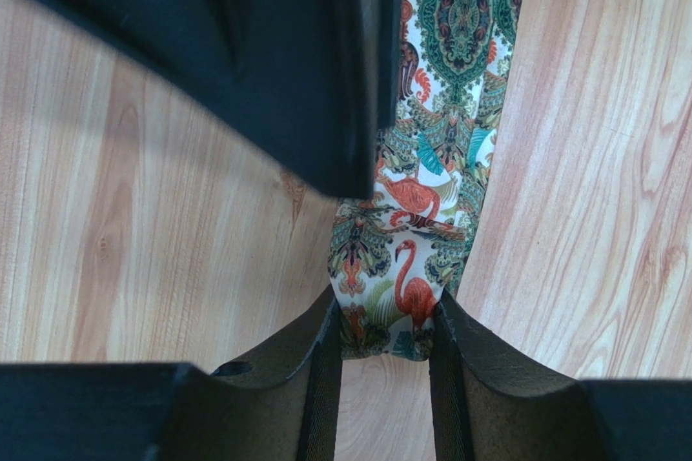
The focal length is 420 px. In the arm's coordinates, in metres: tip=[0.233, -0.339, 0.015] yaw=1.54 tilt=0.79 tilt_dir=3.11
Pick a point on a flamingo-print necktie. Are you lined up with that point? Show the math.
Flamingo-print necktie: at (403, 231)
Where the gripper would land if it went straight down: (388, 290)
Offset right in the image ≈ 0.004 m
Offset up in the image ≈ 0.022 m
Image right, in the arm's axes = (cos(yaw), sin(yaw)) = (cos(1.54), sin(1.54)) = (0.031, 1.000)
Image up, in the arm's axes = (-sin(yaw), cos(yaw)) = (-1.000, 0.031)
Move = offset right × image right + offset up × image up = 0.004 × (0.031, 1.000) + 0.022 × (-1.000, 0.031) = (-0.022, 0.005) m
Goal = tip + move = (0.233, -0.339) + (-0.022, 0.005) = (0.211, -0.334) m
Length of the move = √((-0.022)² + 0.005²) = 0.023 m
Lined up (within 0.02 m)? 0.023 ≥ 0.02, so no
